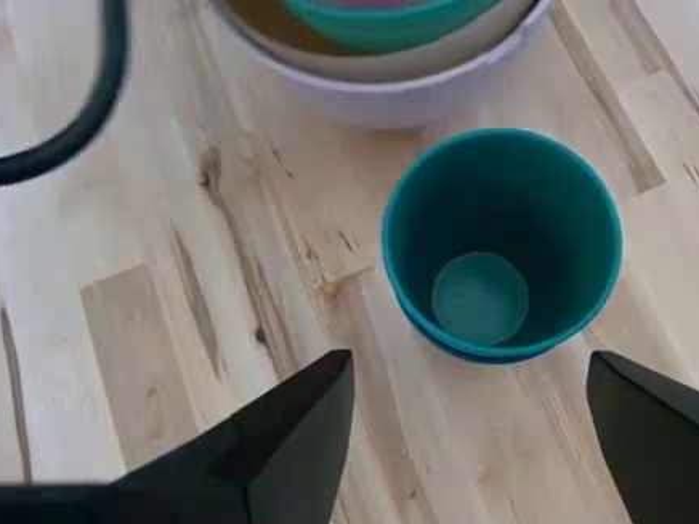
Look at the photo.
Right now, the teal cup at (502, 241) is 6.8in from the gripper tips.
